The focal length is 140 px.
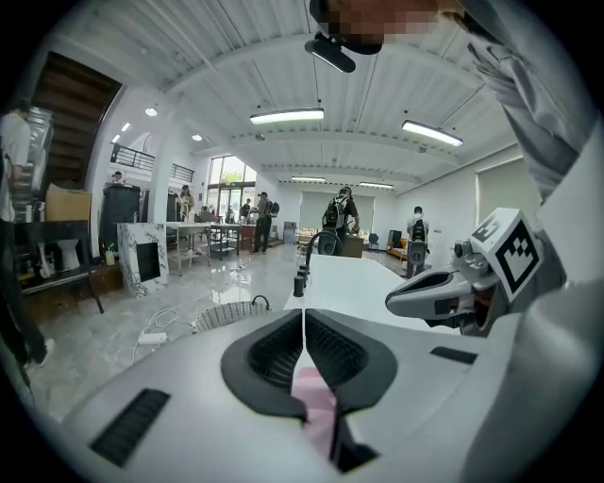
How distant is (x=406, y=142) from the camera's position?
2223 millimetres

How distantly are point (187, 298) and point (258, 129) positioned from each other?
10.849 feet

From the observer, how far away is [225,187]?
15.134 ft

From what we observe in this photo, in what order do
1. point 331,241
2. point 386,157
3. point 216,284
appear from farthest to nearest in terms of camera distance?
point 386,157
point 331,241
point 216,284

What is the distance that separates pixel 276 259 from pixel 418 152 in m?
3.828

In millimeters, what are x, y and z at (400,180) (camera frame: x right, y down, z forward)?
(3215, -1958, 3909)

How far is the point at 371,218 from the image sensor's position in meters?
4.952

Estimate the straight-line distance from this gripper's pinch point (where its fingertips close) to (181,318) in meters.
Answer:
1.526

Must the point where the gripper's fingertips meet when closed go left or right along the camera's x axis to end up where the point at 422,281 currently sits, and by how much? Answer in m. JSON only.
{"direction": "right", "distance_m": 0.149}

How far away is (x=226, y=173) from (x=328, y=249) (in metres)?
4.728

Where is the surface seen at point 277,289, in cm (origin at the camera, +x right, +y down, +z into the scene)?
(-33.3, 67.2, 188.3)

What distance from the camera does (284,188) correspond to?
16.549 ft

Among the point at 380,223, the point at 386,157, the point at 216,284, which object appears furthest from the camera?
the point at 380,223

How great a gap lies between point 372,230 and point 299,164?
348.9 centimetres

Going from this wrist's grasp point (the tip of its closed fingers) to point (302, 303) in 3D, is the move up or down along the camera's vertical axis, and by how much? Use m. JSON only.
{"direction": "down", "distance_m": 0.210}

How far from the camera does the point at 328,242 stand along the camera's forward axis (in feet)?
7.106

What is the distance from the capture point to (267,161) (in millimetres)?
4229

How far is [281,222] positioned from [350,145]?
338.2cm

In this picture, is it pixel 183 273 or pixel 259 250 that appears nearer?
pixel 183 273

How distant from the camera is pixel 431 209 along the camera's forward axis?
331.4 cm

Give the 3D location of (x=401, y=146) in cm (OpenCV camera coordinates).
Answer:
(204.4, -193.3, 225.9)

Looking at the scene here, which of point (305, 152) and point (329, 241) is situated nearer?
point (329, 241)

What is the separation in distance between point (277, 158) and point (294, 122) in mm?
1761

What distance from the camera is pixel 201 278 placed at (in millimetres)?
1818

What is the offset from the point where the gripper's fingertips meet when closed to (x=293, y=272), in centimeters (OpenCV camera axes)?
(-17.9, 54.3, 251.1)

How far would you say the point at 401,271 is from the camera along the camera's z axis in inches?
119.09
